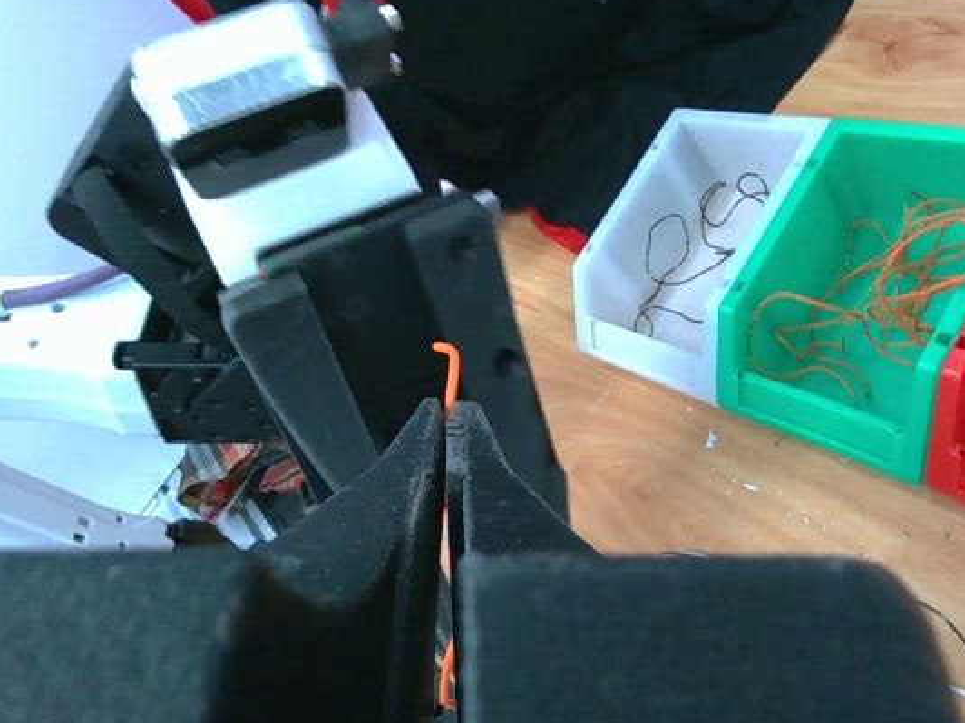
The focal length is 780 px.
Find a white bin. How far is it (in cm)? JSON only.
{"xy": [724, 136], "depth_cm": 53.1}
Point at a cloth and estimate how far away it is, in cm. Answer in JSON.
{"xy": [595, 13], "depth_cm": 66.5}
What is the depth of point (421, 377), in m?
0.204
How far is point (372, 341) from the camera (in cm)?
19.8
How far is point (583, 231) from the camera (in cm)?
63.3
